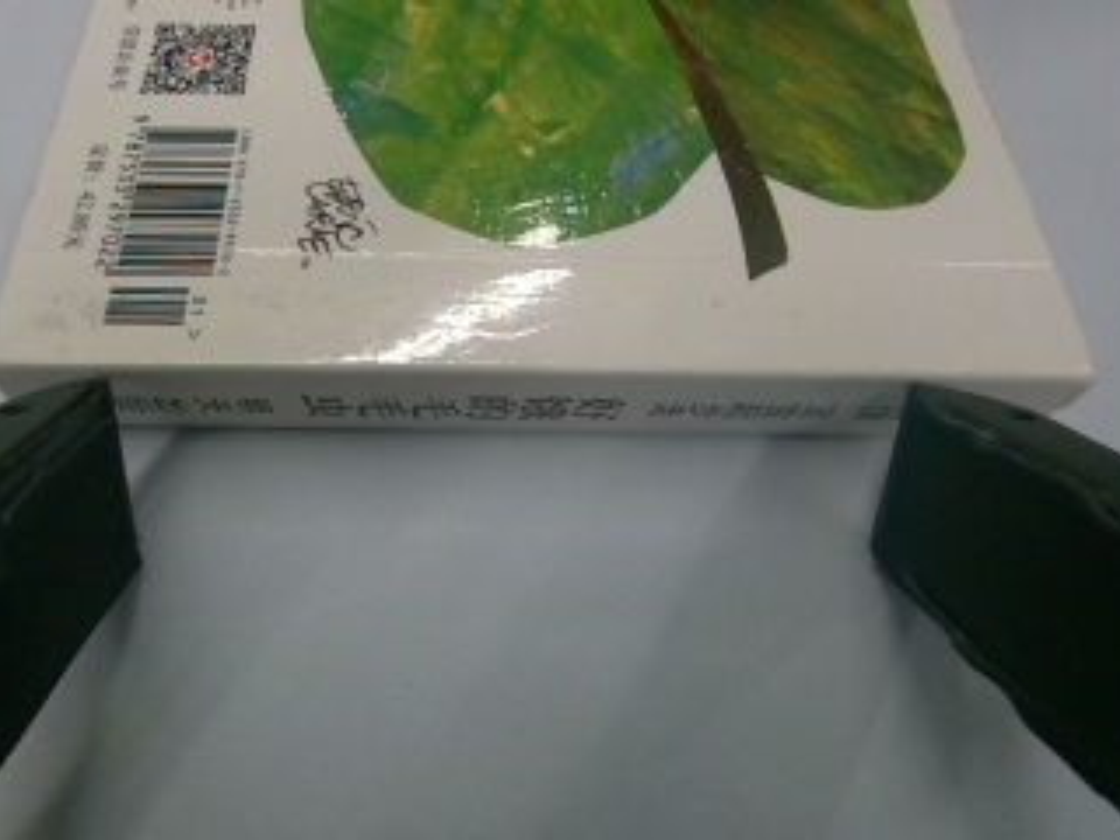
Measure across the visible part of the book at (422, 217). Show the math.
Real span ≈ 11.9 cm
Edges: (26, 217), (1034, 217)
Span in the image = 1034 - 26 = 1008 px
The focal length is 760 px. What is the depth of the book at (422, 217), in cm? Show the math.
Distance from the camera = focal length · real span / span in the image = 760 · 11.9 / 1008 = 9.0 cm
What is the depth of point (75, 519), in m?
0.073
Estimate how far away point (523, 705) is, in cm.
9.0
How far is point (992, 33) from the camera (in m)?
0.134
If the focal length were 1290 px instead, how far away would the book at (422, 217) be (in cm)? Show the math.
Distance from the camera = focal length · real span / span in the image = 1290 · 11.9 / 1008 = 15.2 cm
